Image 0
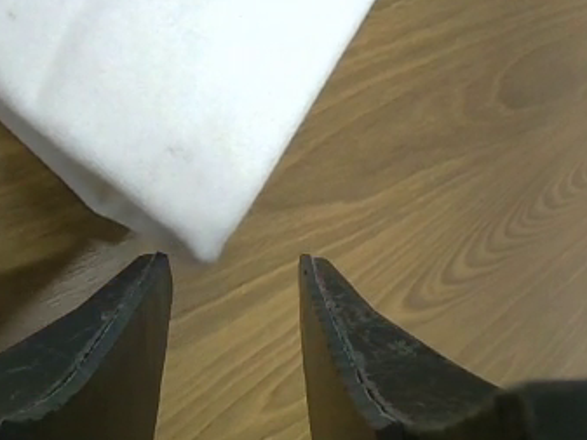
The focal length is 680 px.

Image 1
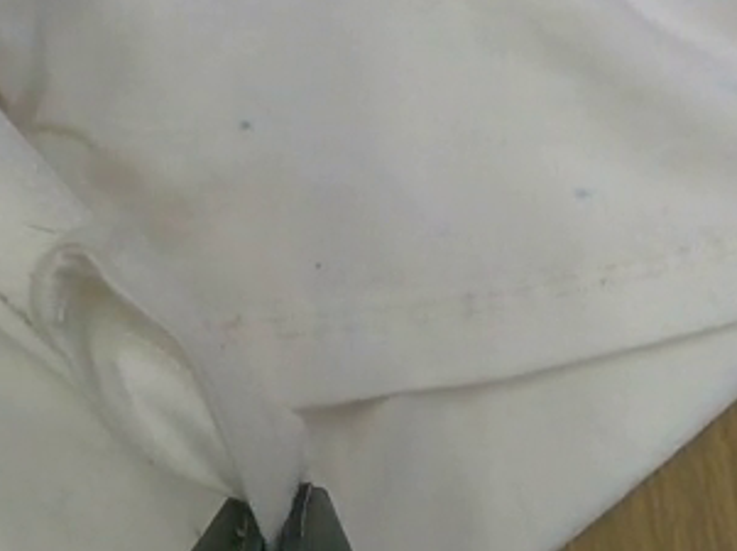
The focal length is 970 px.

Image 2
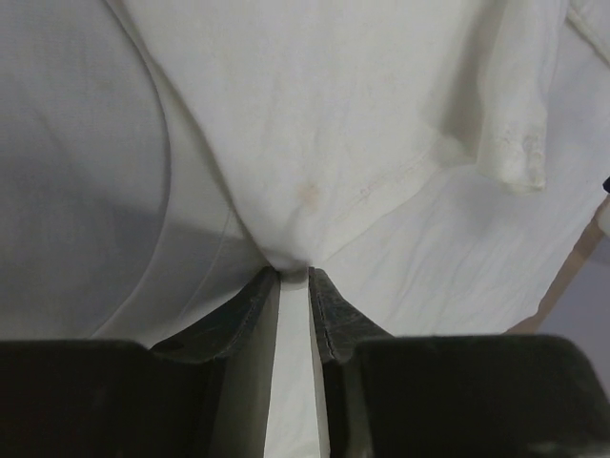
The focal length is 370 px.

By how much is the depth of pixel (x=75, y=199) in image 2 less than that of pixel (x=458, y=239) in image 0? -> 0.207 m
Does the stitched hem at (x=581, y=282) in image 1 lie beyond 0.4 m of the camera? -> No
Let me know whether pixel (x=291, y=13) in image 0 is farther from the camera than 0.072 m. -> Yes
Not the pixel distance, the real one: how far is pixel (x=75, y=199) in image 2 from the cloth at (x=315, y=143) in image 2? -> Roughly 0.073 m
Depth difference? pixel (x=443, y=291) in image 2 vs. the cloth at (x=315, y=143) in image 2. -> Roughly 0.155 m
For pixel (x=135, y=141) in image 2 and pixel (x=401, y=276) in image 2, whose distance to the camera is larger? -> Pixel (x=401, y=276) in image 2
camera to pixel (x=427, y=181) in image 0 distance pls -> Roughly 0.273 m
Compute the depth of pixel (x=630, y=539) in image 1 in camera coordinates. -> Roughly 0.216 m
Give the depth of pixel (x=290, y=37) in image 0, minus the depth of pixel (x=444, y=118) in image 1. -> -0.045 m
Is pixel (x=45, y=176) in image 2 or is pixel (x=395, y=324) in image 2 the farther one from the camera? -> Pixel (x=395, y=324) in image 2
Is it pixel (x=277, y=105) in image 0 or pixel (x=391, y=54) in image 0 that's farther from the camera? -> Pixel (x=391, y=54) in image 0
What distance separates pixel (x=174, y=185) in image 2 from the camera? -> Roughly 0.108 m
